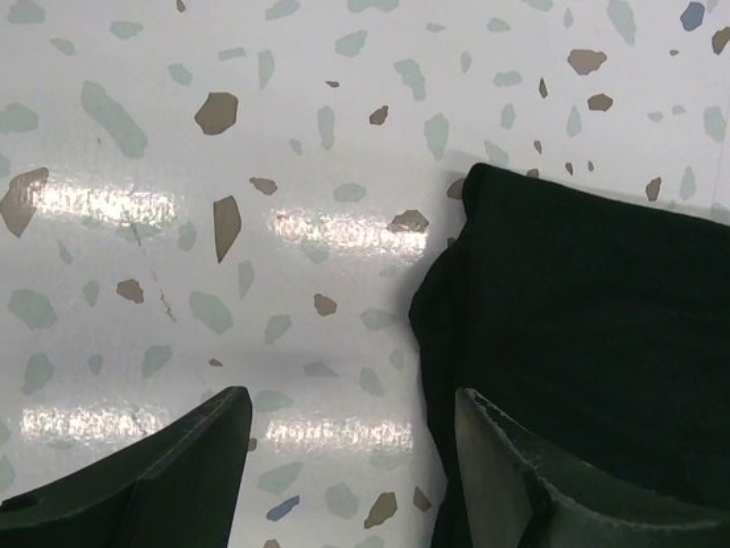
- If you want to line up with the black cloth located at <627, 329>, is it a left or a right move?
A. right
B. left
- A
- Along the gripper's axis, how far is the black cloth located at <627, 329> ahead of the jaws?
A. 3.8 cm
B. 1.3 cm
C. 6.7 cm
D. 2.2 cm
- C
